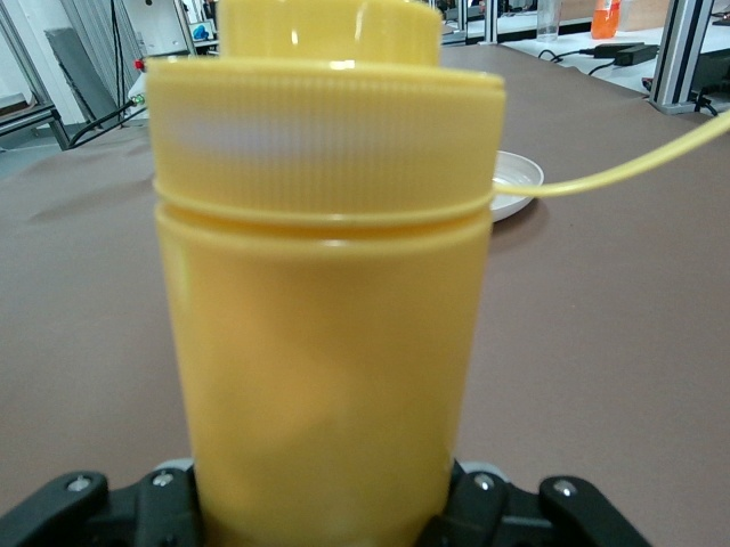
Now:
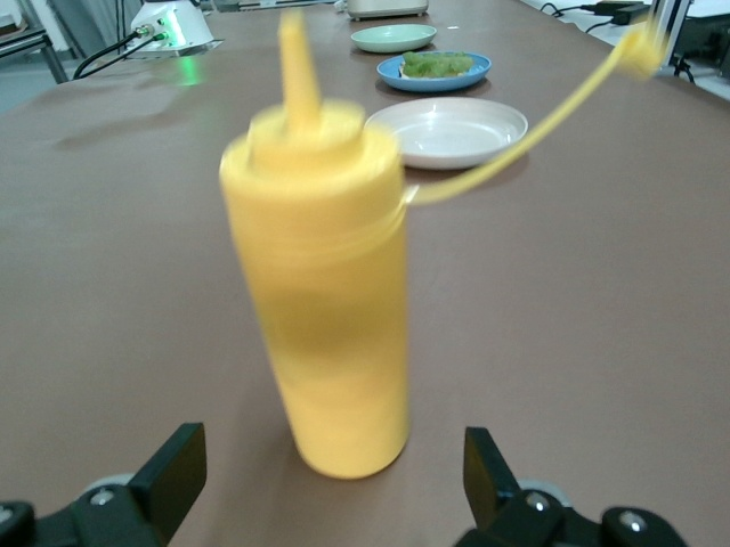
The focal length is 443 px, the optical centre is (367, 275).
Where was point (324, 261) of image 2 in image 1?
moved
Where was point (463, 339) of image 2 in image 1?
hidden
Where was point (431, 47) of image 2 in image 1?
hidden
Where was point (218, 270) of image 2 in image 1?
[178, 372]
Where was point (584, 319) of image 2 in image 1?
[657, 437]
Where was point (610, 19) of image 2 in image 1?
[612, 61]
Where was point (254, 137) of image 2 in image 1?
moved
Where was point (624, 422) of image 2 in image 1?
out of view
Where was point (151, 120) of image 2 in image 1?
[134, 188]
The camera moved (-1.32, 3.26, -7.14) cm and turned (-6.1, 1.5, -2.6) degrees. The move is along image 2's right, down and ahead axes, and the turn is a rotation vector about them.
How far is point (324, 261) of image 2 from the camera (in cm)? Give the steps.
Match in image 1: it moved, so can't triangulate
Estimated depth: about 14.3 cm
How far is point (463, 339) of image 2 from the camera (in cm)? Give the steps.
Match in image 1: hidden, so can't triangulate
Estimated depth: about 29.4 cm
